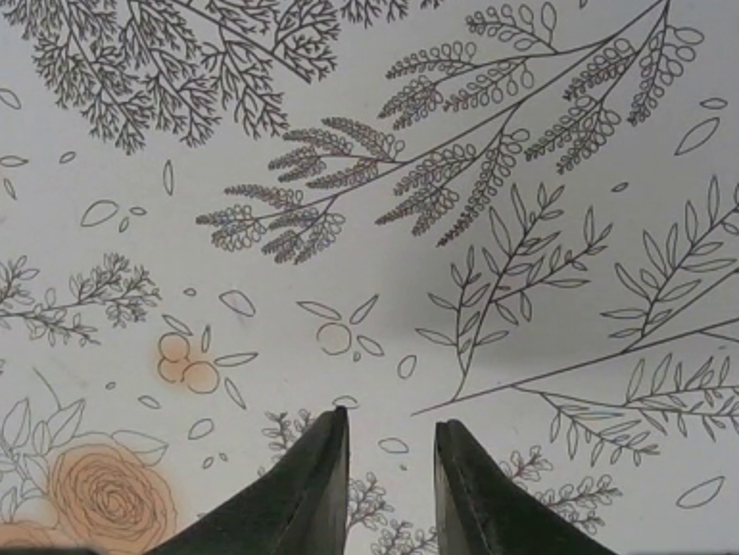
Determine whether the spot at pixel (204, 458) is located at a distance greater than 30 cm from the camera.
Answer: No.
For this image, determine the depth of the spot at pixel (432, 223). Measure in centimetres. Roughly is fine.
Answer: About 16 cm.
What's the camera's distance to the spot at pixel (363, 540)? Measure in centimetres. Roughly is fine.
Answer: About 19 cm.
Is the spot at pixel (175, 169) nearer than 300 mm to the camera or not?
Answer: Yes.
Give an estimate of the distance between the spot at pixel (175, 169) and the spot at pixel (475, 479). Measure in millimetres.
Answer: About 102 mm.
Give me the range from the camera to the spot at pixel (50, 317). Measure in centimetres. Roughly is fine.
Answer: About 19 cm.
